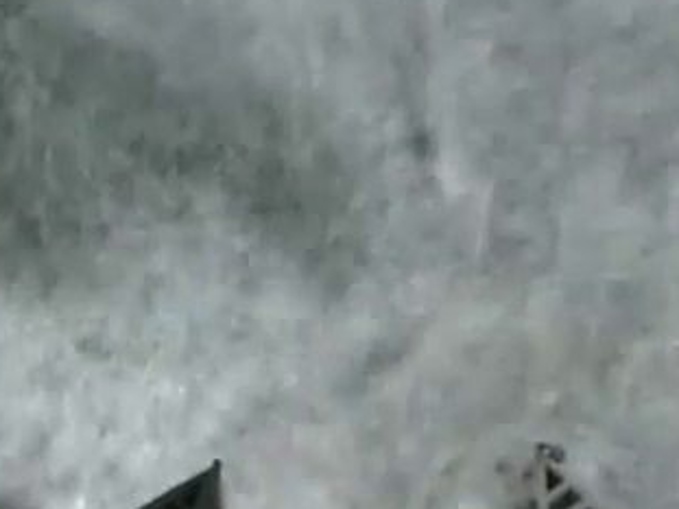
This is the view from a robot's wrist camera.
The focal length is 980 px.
is the surface at [599, 219] further away than 10in from cam
Write 1 for yes and 0 for no.
0
please estimate depth for the surface at [230, 278]
Round it.
In camera coordinates, the surface at [230, 278] has a depth of 6in.
Not the pixel distance, the real one: how far is the surface at [540, 243] from the surface at [215, 274]? Round it.
A string stretched from the surface at [540, 243] to the surface at [215, 274] would measure 2in.
What's the range from the camera to the surface at [431, 119]? Round it.
Measured from the camera, the surface at [431, 119] is 7in away.
what depth is the surface at [481, 442] at
Round it.
Measured from the camera, the surface at [481, 442] is 7in away.
depth from camera for the surface at [215, 274]
Round it.
The z-distance from the camera to the surface at [215, 274] is 6in.
does the surface at [380, 359] exceed 10in in distance from the camera
Write 1 for yes and 0 for no.
0
